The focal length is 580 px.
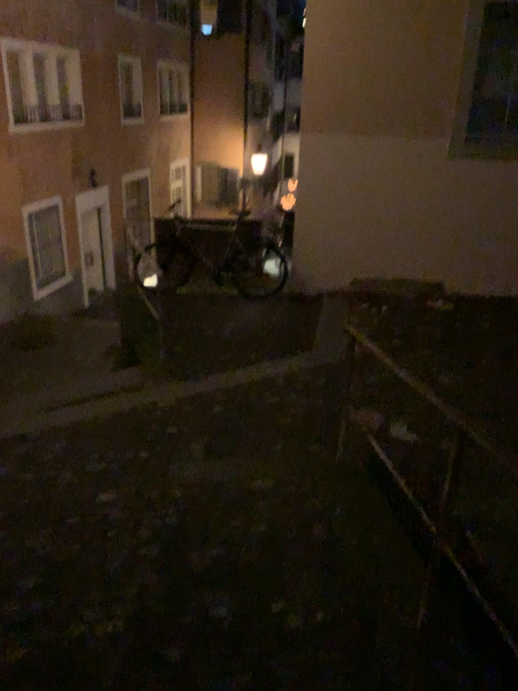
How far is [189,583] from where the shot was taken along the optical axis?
2131 mm

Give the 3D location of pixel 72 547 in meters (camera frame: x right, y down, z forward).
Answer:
(-0.77, 0.87, 2.40)

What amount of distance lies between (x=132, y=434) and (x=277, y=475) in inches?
44.0

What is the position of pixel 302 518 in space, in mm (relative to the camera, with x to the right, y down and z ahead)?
(197, 803, 2574)

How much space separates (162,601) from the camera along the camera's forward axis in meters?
2.00

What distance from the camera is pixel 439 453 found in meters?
3.62

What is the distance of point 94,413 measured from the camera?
13.5 feet

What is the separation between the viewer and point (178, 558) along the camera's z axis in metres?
2.29

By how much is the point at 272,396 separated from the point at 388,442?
943mm

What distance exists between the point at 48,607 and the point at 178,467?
1.27m

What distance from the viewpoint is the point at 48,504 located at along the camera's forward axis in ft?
9.18

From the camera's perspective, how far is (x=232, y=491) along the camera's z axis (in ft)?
9.46

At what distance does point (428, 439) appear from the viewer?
375 centimetres

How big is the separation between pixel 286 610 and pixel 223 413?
216 cm

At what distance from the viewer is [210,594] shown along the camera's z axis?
205 centimetres

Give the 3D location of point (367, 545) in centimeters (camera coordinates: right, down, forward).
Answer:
(44, 84, 236)
